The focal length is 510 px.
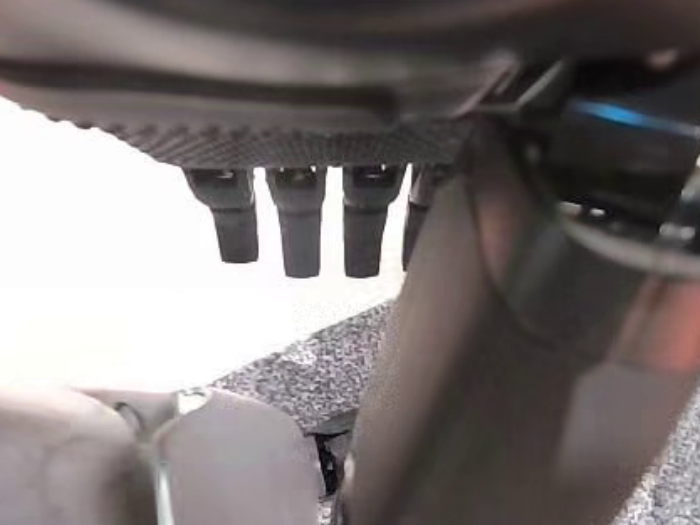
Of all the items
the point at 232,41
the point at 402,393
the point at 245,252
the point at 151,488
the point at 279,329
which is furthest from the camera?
the point at 279,329

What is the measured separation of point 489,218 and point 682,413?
0.038 m

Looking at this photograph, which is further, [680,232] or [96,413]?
[96,413]

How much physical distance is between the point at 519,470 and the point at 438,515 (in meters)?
0.016

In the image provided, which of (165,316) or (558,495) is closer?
(558,495)

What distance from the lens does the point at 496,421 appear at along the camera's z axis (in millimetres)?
69

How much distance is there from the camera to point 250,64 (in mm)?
61

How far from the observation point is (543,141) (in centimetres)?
6.4

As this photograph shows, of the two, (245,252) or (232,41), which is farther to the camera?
(245,252)

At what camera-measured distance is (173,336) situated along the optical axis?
17.90 inches

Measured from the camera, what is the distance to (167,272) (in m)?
0.472

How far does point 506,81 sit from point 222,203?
0.083 meters

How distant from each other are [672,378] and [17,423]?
0.098 metres

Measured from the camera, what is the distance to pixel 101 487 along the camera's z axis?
0.091 m

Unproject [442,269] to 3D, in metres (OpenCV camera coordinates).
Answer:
(0.013, 0.001, 0.072)

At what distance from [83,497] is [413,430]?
0.198 feet

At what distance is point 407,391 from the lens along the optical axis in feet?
0.254

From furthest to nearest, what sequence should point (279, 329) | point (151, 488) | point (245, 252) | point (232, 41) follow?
point (279, 329)
point (245, 252)
point (151, 488)
point (232, 41)

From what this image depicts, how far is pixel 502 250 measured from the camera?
0.063 m

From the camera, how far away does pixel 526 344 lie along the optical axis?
64mm

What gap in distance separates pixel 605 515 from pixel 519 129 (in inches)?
2.23

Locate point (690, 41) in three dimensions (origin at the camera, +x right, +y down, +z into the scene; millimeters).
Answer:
(38, -25, 61)

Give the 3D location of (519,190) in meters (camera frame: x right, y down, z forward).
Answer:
(0.020, -0.008, 0.062)
